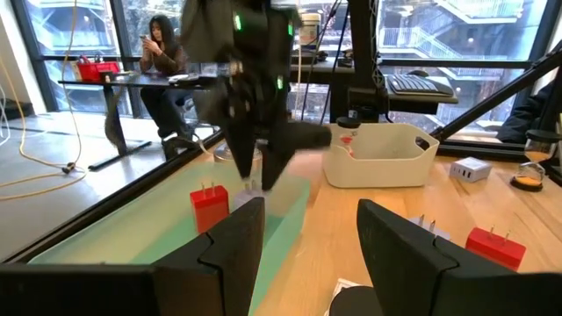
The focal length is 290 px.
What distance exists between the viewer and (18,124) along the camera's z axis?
11.804 ft

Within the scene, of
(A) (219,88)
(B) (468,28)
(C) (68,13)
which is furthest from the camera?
(C) (68,13)

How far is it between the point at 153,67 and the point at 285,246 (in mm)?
2987

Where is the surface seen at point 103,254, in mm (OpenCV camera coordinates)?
(-204, 105, 318)

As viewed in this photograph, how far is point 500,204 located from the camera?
456 millimetres

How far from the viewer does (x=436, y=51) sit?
2997 millimetres

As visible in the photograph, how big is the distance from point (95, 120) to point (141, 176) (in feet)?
12.46

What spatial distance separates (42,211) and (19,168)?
0.99m

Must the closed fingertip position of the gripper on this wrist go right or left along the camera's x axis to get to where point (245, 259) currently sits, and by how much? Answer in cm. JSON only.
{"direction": "left", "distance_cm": 2.0}

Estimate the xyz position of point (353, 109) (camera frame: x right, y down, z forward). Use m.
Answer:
(0.166, -0.122, 0.675)

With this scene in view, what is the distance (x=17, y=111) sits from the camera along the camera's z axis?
3602 mm

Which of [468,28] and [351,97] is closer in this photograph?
[351,97]

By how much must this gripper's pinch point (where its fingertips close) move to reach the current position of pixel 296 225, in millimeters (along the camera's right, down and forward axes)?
(6, 63, 255)

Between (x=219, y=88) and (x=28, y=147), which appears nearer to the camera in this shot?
(x=219, y=88)

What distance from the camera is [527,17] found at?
268.0 centimetres

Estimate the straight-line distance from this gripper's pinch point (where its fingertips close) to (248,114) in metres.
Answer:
0.22

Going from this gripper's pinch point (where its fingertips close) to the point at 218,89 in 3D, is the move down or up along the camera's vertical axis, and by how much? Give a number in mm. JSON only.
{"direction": "up", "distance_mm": 93}

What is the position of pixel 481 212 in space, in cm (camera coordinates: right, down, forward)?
(30.6, 8.1, 43.5)

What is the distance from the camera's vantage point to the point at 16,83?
11.570 feet

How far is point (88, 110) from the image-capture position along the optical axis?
145.92 inches

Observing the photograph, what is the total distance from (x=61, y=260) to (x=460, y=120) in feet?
2.35

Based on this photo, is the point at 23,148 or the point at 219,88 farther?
the point at 23,148

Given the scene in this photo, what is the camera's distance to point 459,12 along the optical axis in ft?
9.24

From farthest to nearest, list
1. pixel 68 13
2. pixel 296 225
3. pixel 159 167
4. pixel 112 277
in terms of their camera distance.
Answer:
pixel 68 13 > pixel 159 167 > pixel 296 225 > pixel 112 277

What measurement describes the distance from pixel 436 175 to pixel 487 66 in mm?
3140

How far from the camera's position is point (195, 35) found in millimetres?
253

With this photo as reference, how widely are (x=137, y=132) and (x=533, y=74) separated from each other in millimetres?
3696
